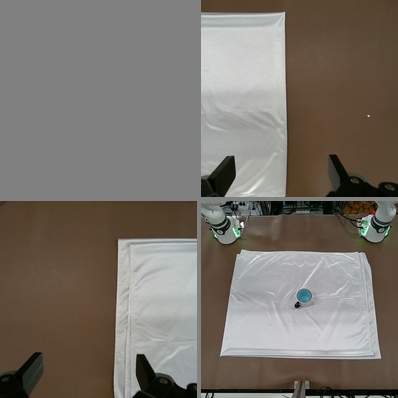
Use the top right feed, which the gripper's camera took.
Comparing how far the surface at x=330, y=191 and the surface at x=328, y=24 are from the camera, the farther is the surface at x=330, y=191.
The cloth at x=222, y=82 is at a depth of 540 millimetres.
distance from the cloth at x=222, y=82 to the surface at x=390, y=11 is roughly 614 millimetres
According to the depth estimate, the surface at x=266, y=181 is 608 millimetres from the camera.
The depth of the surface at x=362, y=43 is 546 millimetres.
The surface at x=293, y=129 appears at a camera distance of 583 millimetres.
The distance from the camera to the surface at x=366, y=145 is 609 millimetres.
